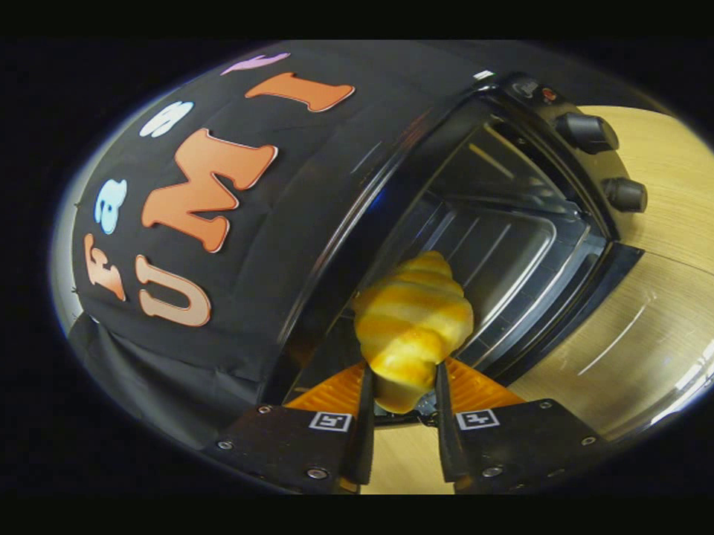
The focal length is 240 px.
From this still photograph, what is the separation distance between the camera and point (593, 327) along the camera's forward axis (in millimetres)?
121

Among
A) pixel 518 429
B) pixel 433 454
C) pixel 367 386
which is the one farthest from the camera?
pixel 433 454

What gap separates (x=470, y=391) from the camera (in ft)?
0.275

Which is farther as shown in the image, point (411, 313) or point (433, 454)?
point (433, 454)

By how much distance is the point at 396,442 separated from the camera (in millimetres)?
244

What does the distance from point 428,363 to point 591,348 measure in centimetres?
14.9

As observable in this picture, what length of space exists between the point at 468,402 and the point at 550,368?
0.457ft

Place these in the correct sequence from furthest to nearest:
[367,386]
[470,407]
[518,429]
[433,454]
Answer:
1. [433,454]
2. [367,386]
3. [470,407]
4. [518,429]

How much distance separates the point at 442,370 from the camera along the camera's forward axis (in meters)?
0.105

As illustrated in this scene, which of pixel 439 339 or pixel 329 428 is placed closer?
pixel 329 428

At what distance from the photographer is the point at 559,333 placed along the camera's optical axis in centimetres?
14.0

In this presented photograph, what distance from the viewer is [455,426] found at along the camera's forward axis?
2.24 inches

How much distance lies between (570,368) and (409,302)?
0.527 ft

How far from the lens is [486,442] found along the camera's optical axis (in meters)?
0.045

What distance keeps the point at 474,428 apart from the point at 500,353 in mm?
151

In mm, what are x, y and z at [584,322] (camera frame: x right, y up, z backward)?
(185, -51, -129)

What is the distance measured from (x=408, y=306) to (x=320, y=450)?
0.291 feet

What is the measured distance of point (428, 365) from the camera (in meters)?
0.109

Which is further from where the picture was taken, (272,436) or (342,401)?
(342,401)

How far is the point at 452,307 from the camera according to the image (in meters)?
0.121

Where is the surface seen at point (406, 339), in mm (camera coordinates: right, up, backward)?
(23, -41, -113)

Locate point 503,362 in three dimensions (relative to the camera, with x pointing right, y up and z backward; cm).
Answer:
(12.3, -9.5, -16.7)

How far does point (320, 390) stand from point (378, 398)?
0.120 feet
